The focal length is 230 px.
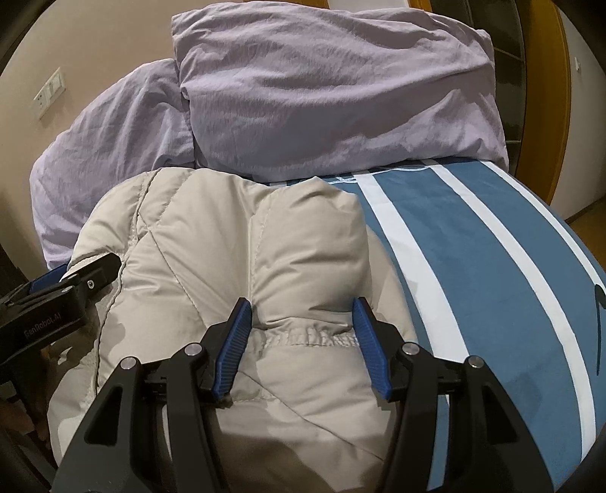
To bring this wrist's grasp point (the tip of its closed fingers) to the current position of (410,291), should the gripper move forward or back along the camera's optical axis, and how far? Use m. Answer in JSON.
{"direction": "forward", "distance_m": 0.048}

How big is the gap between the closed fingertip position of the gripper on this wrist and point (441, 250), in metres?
0.155

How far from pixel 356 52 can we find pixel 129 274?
1.251 ft

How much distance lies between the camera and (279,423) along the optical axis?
0.069 metres

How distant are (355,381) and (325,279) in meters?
0.048

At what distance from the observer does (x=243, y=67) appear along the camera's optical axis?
0.860ft

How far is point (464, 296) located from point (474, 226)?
4.04 inches

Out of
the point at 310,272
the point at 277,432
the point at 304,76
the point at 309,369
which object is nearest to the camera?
the point at 277,432

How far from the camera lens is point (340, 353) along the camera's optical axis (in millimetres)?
94

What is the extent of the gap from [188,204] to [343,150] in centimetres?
24.5

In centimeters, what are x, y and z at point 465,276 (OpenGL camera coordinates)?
(14.7, -2.6, -17.2)

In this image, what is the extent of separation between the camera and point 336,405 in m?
0.073

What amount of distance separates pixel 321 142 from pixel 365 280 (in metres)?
0.252

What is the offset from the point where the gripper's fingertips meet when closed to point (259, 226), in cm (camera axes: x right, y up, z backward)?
(-2.6, 4.9, -0.8)

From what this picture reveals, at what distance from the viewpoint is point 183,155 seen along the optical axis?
1.085 feet

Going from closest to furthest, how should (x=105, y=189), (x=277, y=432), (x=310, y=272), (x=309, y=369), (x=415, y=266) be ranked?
(x=277, y=432), (x=309, y=369), (x=310, y=272), (x=415, y=266), (x=105, y=189)

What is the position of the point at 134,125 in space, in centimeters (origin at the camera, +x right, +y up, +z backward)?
(-29.1, 21.3, -29.0)

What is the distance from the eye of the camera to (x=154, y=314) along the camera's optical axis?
107 millimetres

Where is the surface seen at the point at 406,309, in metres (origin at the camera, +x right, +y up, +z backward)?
(0.059, -0.035, -0.120)

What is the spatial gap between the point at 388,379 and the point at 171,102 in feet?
1.534

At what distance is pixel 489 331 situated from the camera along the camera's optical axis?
0.131 metres

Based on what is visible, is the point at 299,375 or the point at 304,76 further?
the point at 304,76

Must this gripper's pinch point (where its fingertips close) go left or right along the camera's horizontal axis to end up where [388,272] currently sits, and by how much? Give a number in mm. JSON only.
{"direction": "right", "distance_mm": 50}

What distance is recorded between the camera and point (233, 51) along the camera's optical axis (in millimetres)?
244

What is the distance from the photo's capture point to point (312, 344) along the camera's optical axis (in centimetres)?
9.7

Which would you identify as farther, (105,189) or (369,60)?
(105,189)

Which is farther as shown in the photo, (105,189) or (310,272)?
(105,189)
